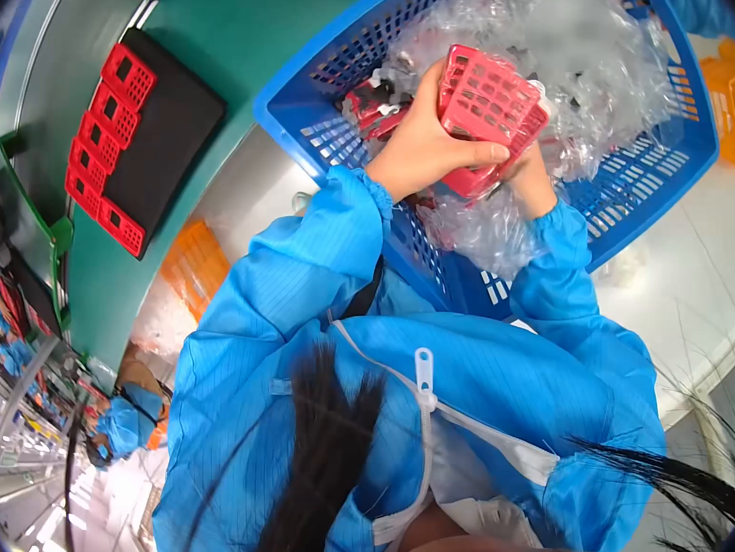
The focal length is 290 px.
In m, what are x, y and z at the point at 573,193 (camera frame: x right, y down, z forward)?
(0.422, -0.166, 0.471)

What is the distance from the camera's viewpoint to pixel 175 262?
1.038 meters

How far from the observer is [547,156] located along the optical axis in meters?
0.471

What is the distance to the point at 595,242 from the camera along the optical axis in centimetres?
36.3

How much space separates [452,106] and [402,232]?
0.247 meters

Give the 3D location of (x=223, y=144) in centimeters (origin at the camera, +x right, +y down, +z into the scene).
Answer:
(-21.1, -19.2, 36.0)

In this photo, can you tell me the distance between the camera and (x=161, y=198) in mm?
362

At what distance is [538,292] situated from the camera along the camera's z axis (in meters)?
0.287

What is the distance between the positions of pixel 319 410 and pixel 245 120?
0.378 m

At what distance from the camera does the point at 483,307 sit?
475 mm

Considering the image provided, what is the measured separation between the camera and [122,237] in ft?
1.272

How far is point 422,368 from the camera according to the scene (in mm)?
155

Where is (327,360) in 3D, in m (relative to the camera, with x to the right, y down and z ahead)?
(-0.024, 0.052, 0.174)

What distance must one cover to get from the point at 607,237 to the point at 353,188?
1.357ft

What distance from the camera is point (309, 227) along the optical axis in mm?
225
